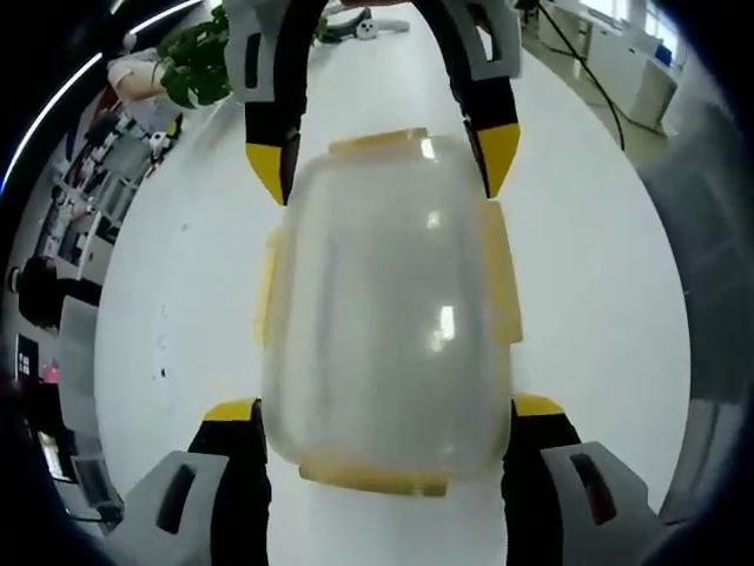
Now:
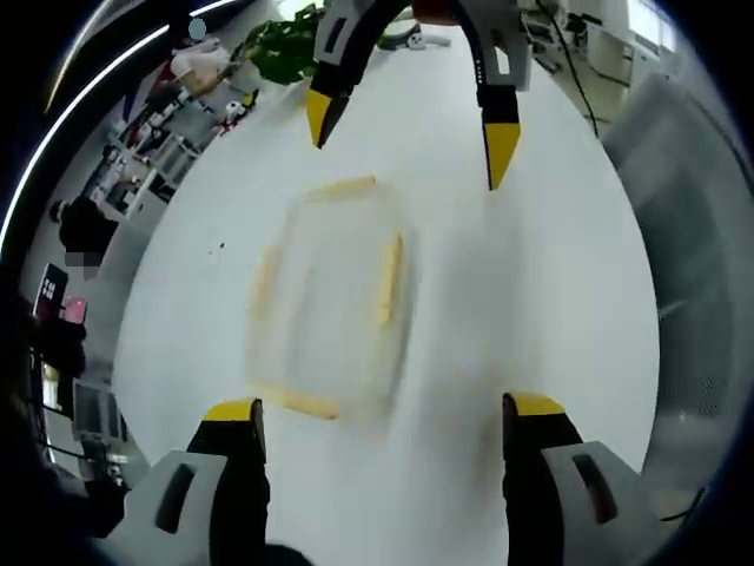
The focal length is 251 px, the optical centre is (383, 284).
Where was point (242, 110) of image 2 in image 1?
[167, 142]
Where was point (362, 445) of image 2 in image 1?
out of view
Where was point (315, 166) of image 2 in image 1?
[247, 249]
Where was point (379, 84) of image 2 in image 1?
[325, 88]
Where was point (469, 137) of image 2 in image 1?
hidden
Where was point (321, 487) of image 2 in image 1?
out of view
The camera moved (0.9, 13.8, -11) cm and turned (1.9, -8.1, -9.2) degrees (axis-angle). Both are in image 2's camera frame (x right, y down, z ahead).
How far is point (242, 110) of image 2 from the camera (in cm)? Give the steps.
In image 1: (167, 142)
Lens distortion: too large to triangulate
Depth ≈ 66.6 cm
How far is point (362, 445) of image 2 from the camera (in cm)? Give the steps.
In image 1: out of view, so can't triangulate
Depth ≈ 18.2 cm
